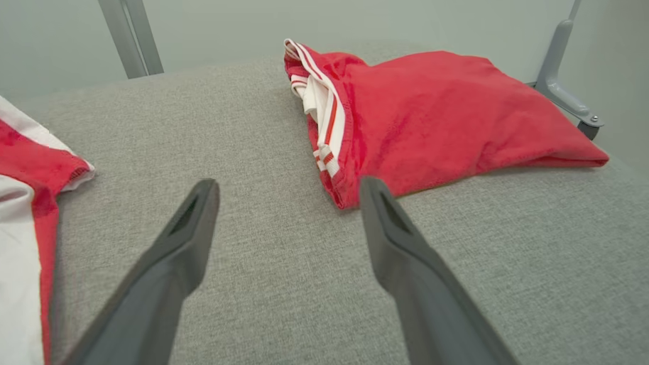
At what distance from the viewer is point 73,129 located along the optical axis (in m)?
0.291

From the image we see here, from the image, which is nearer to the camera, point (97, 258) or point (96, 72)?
point (97, 258)

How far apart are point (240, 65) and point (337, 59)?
168mm

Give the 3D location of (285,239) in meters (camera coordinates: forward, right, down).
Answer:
(0.210, -0.024, 0.034)

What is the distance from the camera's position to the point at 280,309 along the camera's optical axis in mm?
182

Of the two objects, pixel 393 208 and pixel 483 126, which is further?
pixel 483 126

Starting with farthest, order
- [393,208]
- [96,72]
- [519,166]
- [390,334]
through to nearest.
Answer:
[96,72] > [519,166] > [390,334] > [393,208]

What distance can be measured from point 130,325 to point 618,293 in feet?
0.770

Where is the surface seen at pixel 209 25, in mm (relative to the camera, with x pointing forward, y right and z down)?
(657, -227, -312)

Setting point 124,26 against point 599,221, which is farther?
point 124,26

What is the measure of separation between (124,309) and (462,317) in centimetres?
6.3

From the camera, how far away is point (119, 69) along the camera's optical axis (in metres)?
0.642

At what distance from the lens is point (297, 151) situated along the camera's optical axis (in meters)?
0.270

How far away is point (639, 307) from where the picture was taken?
19.5 centimetres

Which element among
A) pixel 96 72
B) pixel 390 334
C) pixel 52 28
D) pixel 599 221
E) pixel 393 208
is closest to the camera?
pixel 393 208

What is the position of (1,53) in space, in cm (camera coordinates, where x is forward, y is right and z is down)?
(54.6, -59.5, -23.7)

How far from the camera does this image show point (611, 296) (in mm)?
199

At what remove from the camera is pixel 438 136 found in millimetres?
253

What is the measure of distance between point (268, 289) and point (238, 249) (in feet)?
0.103

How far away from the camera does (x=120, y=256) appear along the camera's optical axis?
0.195 m

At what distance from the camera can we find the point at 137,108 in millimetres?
324

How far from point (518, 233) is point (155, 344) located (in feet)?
0.715

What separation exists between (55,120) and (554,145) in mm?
425
